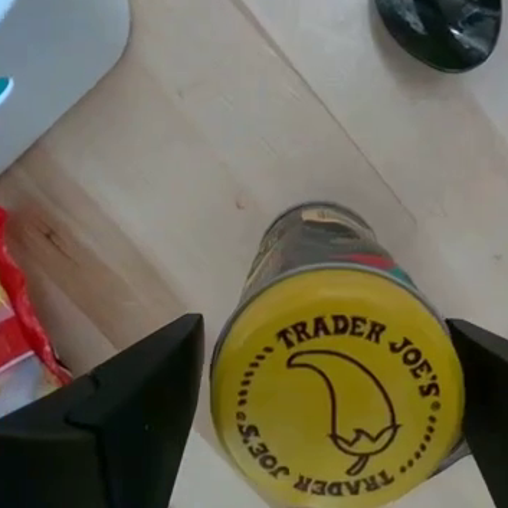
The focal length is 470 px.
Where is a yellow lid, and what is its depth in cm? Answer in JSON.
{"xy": [337, 382], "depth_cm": 8.2}
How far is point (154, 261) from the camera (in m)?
0.193
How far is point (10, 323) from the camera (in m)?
0.177
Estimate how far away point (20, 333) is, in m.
0.179
